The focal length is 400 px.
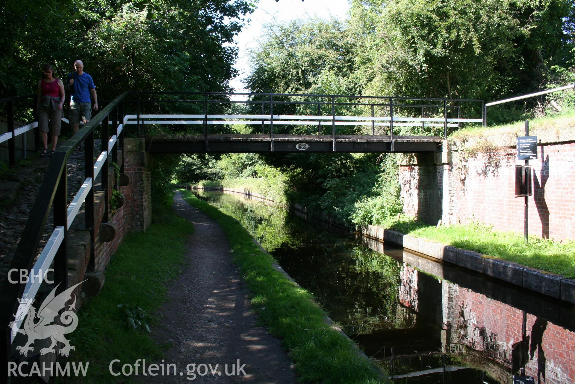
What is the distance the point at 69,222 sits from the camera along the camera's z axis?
3062 mm

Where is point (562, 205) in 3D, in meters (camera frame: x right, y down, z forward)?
(6.01, 0.28, 8.71)

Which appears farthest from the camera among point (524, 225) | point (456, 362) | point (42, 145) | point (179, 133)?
point (179, 133)

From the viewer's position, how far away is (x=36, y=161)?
5988 millimetres

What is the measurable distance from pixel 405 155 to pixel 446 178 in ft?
7.34

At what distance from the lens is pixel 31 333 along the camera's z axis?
236 centimetres

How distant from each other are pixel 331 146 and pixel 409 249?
4027 mm

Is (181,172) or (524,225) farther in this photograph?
(181,172)

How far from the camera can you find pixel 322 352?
13.8ft

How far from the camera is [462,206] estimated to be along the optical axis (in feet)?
40.3

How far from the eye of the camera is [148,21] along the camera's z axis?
10469 mm

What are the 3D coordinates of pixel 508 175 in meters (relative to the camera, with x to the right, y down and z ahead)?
(5.79, -0.43, 10.44)

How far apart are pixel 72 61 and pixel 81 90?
4.10 m

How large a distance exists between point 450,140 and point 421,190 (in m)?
2.25

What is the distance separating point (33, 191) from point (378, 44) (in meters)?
14.6

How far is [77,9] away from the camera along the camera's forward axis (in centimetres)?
983

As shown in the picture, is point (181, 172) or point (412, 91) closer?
point (412, 91)

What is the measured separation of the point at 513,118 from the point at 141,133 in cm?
1396

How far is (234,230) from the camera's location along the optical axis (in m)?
13.4

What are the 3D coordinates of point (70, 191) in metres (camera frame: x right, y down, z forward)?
(-2.53, -0.01, 4.64)

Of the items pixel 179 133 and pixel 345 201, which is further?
pixel 345 201

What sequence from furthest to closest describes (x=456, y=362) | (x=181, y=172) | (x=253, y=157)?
1. (x=181, y=172)
2. (x=253, y=157)
3. (x=456, y=362)

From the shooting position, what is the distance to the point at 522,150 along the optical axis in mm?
9086
